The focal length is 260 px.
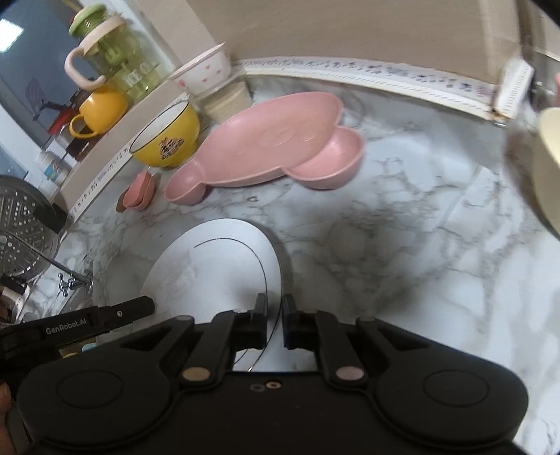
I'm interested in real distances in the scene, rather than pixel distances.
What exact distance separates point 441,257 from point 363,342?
0.369ft

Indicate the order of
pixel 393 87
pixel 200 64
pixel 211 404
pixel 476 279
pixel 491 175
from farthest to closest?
pixel 200 64 > pixel 393 87 > pixel 491 175 > pixel 476 279 > pixel 211 404

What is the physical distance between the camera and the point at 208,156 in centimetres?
33.1

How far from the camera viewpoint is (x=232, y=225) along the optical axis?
211 millimetres

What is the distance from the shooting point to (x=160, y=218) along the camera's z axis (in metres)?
0.34

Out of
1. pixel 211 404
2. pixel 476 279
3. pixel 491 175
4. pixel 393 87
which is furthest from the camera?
pixel 393 87

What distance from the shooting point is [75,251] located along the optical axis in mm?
456

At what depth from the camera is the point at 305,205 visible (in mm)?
232

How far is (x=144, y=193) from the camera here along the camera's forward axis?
1.213 ft

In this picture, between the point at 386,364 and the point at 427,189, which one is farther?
the point at 427,189

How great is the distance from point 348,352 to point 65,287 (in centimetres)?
49.5

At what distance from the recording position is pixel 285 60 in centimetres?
30.4

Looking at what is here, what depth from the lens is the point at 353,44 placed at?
194mm

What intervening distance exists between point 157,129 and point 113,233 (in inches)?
8.25

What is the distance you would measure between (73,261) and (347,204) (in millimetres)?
568

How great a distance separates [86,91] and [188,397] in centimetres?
54.2

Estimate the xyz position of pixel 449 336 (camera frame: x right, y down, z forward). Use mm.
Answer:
(105, 59, 123)

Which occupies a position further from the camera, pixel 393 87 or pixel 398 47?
pixel 393 87

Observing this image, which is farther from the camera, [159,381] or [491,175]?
[491,175]

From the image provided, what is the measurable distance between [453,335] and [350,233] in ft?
0.35

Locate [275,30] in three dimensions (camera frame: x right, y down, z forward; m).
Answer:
(0.002, -0.268, 0.260)

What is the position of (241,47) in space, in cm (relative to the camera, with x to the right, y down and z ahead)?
(-5.5, -32.3, 35.3)

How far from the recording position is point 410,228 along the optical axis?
0.17 metres
